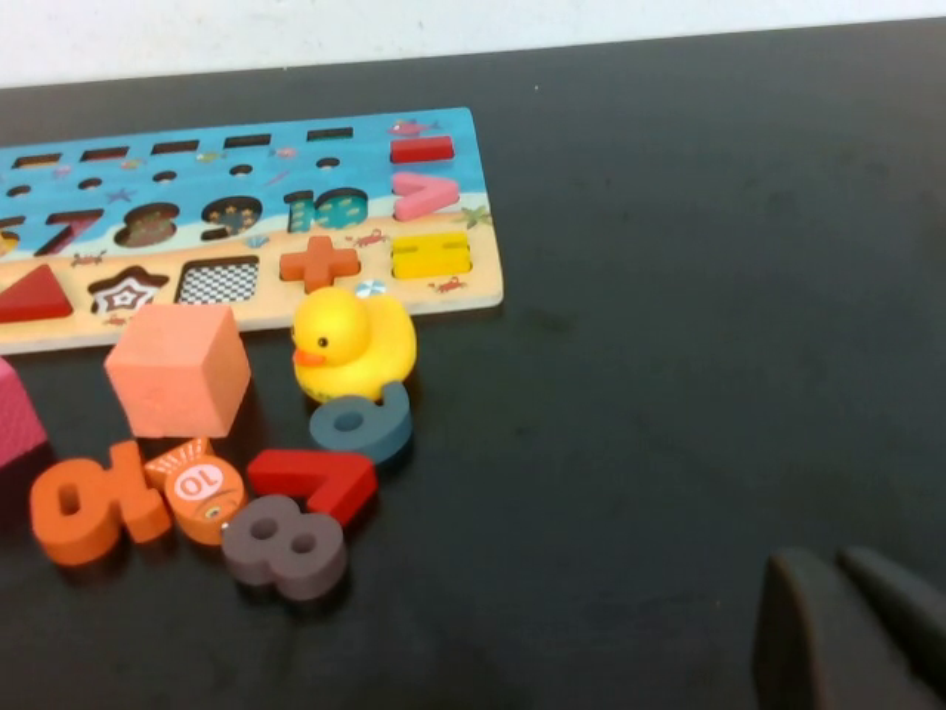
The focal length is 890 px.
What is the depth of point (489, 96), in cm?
48.8
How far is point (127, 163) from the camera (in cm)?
45.5
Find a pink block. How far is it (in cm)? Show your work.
Position in the image: (179, 366)
Edges: (107, 370), (249, 370)
Span in pixels = 249 − 107 = 142 px
Actual span ≈ 4.8 cm
Depth = focal length × actual span / span in pixels = 890 × 4.8 / 142 = 30.1 cm
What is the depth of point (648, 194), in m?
0.402
